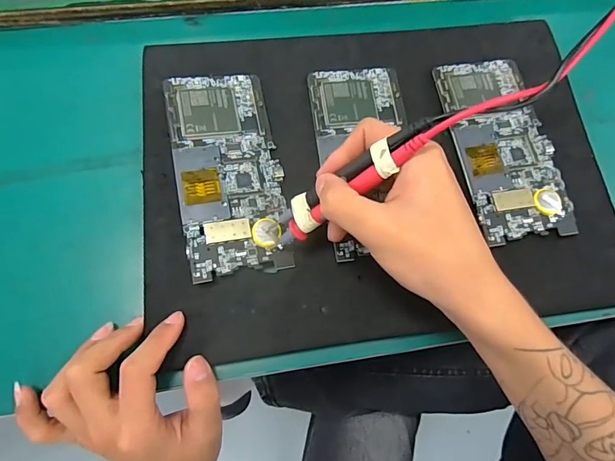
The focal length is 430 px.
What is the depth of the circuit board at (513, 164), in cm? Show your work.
Opposite edges: (475, 63), (533, 235)
Physical size: about 14.0 cm
Size in the image = sqrt((533 - 475)^2 + (235 - 63)^2) = 182 px
Distance = focal length * physical size / size in the image = 430 * 14.0 / 182 = 33.1 cm
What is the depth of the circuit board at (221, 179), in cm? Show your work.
Opposite edges: (202, 77), (229, 275)
Physical size: about 14.2 cm
Size in the image = sqrt((229 - 202)^2 + (275 - 77)^2) = 200 px
Distance = focal length * physical size / size in the image = 430 * 14.2 / 200 = 30.5 cm
